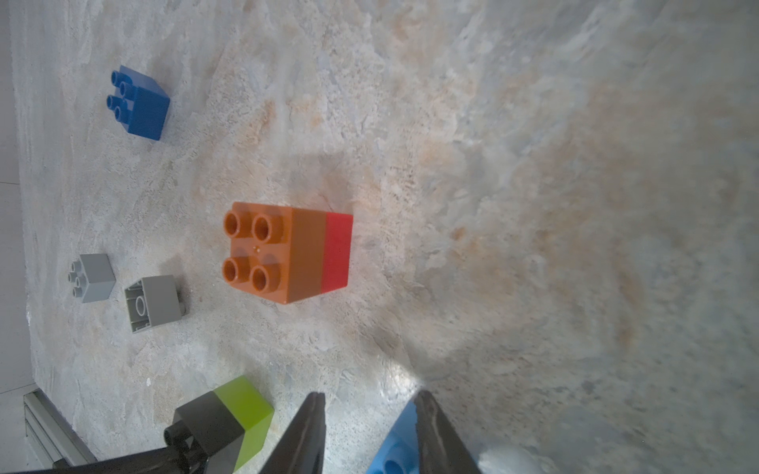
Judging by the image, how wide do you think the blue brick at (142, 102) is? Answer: 1.7 inches
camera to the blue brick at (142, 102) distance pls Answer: 7.4 inches
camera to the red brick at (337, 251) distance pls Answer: 4.6 inches
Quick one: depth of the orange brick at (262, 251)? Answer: 3.9 inches
